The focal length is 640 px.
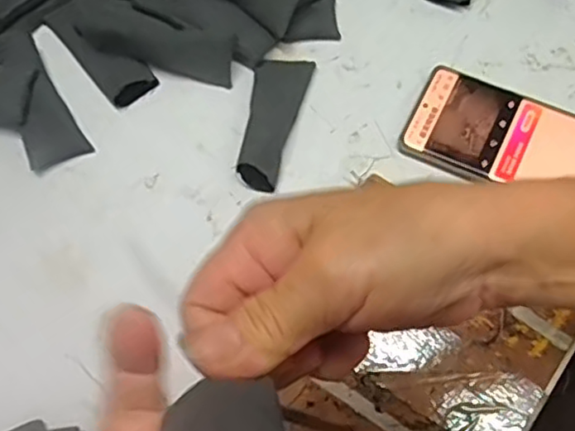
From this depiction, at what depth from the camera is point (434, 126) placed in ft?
1.481

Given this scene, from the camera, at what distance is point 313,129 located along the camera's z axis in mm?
484

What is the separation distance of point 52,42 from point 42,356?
0.245m

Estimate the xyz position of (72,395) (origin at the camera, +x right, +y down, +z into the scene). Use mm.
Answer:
(-130, 115, 444)

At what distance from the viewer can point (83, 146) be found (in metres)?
0.508

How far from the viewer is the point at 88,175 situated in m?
0.502

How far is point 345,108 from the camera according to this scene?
0.485 meters

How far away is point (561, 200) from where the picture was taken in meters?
0.206

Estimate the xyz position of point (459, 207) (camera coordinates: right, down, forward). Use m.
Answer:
(0.055, -0.003, 0.196)

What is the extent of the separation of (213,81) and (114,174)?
0.323 feet

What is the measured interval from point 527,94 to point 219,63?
23.0 cm

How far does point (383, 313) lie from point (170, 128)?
0.343 metres

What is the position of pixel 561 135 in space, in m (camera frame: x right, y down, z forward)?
(0.197, -0.058, 0.430)

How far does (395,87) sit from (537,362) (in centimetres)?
22.9

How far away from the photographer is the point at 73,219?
1.611 ft

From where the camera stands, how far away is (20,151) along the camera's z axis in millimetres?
517

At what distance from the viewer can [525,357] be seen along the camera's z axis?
38.2 cm

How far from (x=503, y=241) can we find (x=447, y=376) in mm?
212
